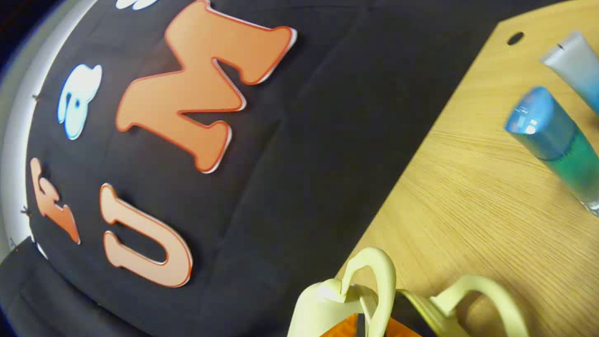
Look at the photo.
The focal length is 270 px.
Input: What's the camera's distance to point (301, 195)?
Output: 65.5 centimeters
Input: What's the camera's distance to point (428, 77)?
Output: 59.1 centimeters
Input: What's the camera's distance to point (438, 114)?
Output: 61.3 centimeters
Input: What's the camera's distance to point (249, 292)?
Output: 71.2 centimeters
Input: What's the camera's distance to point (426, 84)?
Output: 59.5 centimeters
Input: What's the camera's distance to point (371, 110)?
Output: 61.2 centimeters
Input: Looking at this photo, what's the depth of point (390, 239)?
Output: 52.3 centimeters
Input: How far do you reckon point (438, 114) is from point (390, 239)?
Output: 39.1 centimeters
